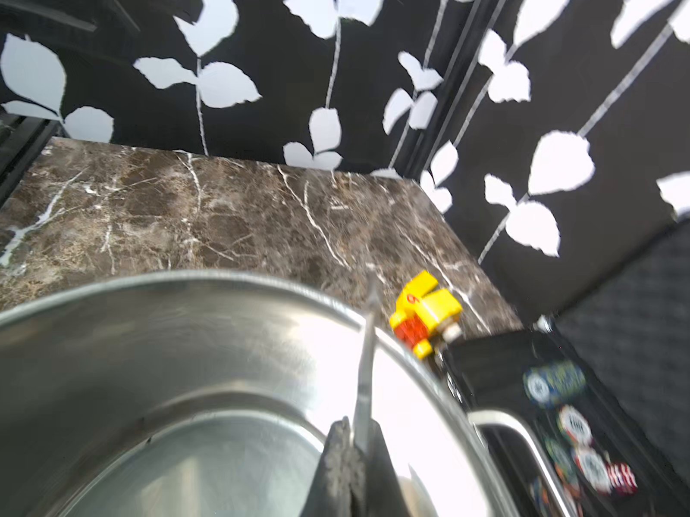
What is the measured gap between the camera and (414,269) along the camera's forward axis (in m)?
0.50

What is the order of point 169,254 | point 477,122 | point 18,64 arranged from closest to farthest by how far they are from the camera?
point 169,254
point 18,64
point 477,122

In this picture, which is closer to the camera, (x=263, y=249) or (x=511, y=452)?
(x=511, y=452)

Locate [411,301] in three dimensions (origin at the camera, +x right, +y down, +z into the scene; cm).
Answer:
(9.4, 5.7, 40.2)

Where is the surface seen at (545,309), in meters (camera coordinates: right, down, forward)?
(0.340, 0.080, 0.480)

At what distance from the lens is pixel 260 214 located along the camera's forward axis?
48.6 cm

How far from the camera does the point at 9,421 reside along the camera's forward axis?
5.59 inches

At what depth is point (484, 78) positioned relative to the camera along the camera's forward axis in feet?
1.94

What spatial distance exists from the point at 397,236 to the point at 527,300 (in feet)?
0.83

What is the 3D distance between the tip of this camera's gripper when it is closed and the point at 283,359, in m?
0.13

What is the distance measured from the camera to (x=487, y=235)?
0.59 metres

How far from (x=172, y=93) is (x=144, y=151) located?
0.11 m

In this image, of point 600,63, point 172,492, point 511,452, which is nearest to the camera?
point 172,492

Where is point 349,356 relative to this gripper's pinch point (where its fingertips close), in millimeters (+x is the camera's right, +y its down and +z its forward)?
(0, 8, 98)

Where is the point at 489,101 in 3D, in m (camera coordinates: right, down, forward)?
(0.290, -0.291, 0.579)

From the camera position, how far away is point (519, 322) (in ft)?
1.57

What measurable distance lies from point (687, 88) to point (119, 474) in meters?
0.67

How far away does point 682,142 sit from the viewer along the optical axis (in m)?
0.34

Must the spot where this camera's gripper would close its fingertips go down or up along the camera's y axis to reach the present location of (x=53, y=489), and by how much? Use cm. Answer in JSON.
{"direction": "down", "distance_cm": 9.0}

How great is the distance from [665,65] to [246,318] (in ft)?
1.79

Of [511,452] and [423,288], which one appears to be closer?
[511,452]

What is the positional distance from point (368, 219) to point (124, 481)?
0.47 meters

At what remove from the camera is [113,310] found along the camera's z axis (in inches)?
5.97

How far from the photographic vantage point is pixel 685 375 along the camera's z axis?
308 millimetres

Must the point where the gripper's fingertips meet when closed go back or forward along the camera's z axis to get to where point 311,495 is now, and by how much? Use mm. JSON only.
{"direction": "back", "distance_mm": 31}

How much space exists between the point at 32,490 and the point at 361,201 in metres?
0.54
